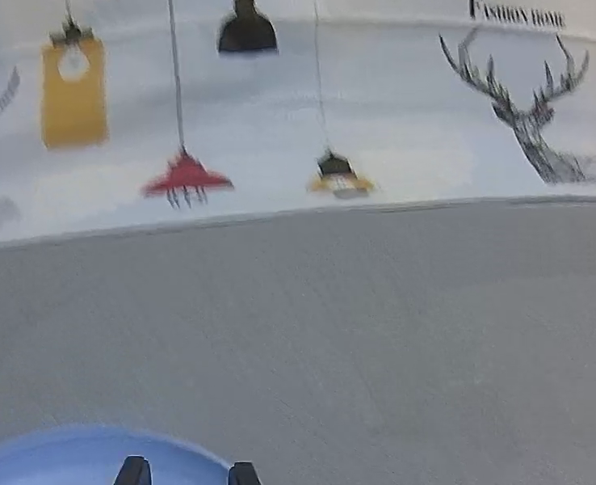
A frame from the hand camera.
Which is farther from the spot the photo was taken from, the surface at [583, 402] or the surface at [295, 266]?
the surface at [295, 266]
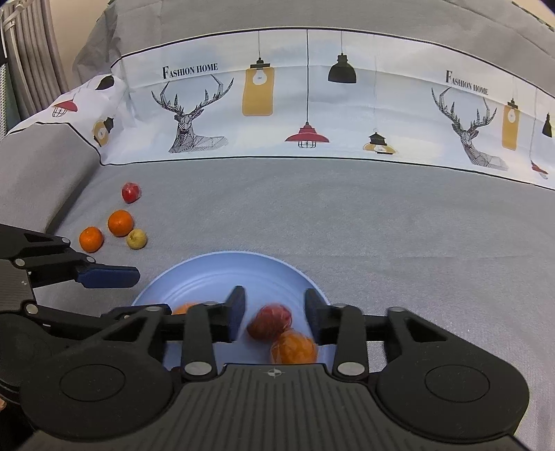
Which is farther from the spot the photo was taken from, the surface at [302, 286] or the surface at [160, 184]?
the surface at [160, 184]
